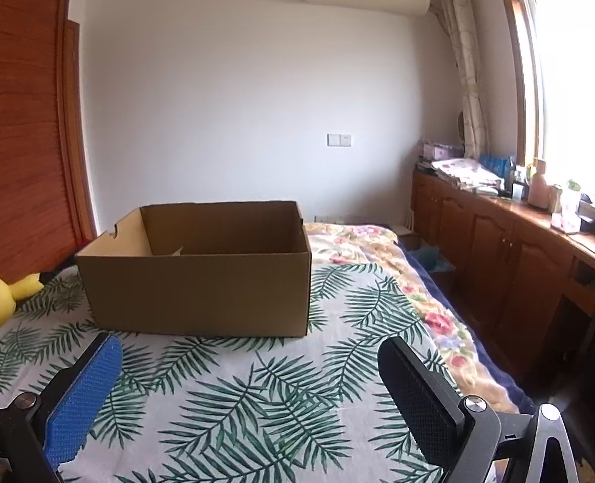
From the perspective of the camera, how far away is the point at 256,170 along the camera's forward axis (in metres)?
2.16

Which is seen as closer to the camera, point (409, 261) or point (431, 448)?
point (431, 448)

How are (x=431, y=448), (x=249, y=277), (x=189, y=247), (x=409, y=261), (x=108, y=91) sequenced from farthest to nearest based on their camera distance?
(x=108, y=91) > (x=409, y=261) > (x=189, y=247) > (x=249, y=277) > (x=431, y=448)

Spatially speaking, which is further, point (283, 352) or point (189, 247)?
point (189, 247)

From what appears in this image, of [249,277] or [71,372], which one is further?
[249,277]

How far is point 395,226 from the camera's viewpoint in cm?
234.7

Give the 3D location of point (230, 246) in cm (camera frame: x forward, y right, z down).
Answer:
(57.8, -12.7, 1.0)

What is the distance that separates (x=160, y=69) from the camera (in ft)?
5.94

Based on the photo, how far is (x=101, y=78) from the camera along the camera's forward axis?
1760 millimetres

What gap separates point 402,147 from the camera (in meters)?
2.16

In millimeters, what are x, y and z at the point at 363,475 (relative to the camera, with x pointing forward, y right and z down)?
(210, 66, 201)

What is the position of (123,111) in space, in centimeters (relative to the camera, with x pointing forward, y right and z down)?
(188.8, -125.7, -98.6)

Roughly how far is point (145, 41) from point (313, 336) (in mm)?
2328

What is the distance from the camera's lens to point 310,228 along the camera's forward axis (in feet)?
5.05

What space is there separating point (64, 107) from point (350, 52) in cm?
183.0

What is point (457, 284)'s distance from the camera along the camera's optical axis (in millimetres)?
1674

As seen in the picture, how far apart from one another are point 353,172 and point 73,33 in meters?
2.42

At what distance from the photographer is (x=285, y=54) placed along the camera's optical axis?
1.86 meters

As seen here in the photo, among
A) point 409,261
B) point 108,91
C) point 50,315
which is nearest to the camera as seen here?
point 50,315

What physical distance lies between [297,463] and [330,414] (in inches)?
2.61

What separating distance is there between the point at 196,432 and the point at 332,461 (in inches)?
5.18

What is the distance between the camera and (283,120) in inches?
80.38

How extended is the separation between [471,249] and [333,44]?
160.1 cm
